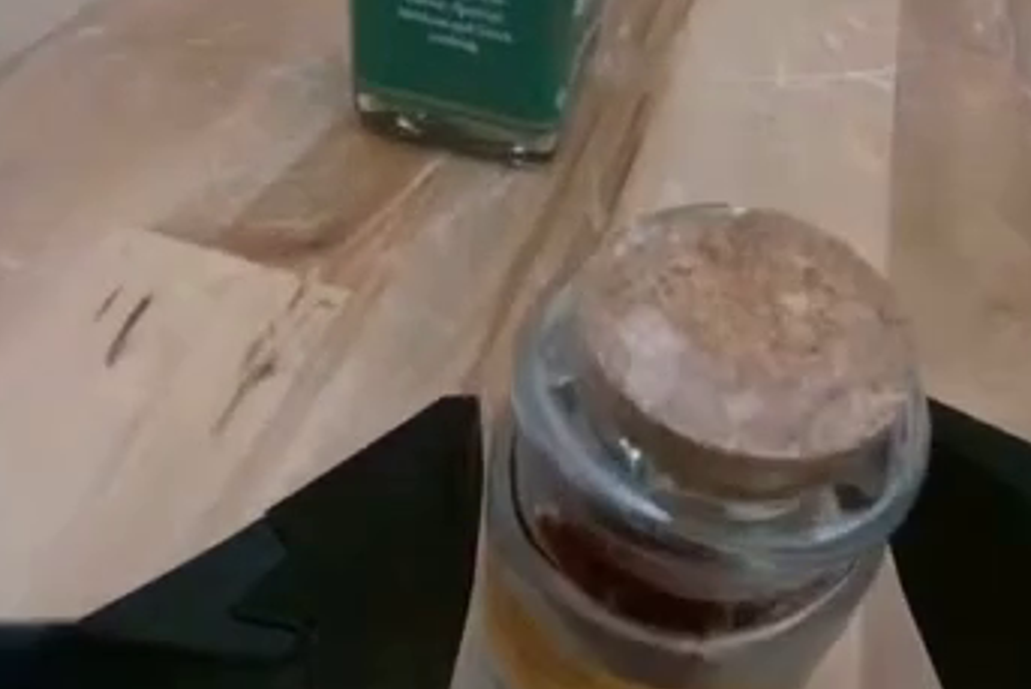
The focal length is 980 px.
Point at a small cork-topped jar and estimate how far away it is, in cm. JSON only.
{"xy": [710, 452], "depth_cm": 8.1}
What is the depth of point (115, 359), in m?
0.149
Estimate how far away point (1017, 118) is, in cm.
23.4
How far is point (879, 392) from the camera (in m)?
0.087
